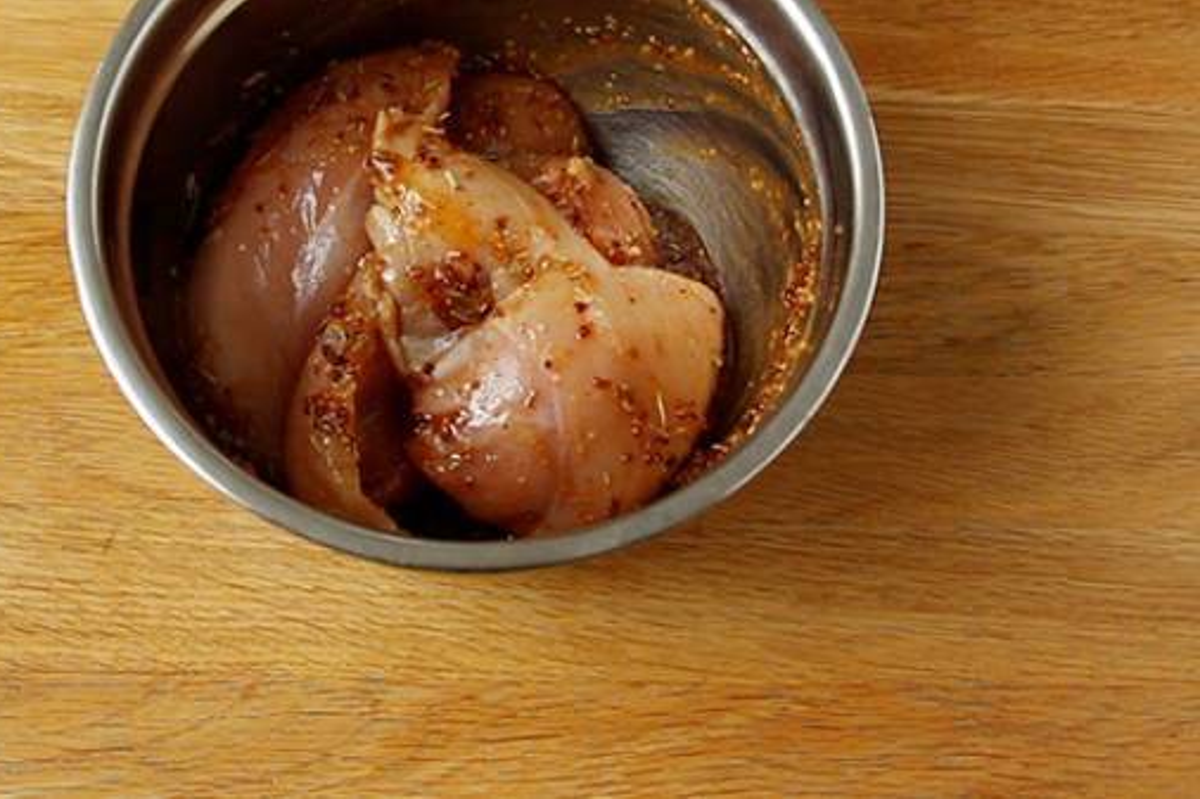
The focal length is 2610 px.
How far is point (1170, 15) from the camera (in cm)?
82.2
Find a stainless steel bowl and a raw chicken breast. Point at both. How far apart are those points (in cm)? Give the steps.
Stainless steel bowl: pixel (553, 3), depth: about 77.3 cm
Raw chicken breast: pixel (297, 235), depth: about 74.5 cm
Offset across the image: about 10.1 cm
Depth offset = 77.3 - 74.5 = 2.8 cm
Distance = sqrt(offset across the image^2 + depth offset^2) = sqrt(10.1^2 + 2.8^2) = 10.5 cm
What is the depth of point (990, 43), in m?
0.815
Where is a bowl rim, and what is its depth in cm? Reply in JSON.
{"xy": [466, 551], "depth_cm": 64.6}
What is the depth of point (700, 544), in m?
0.753
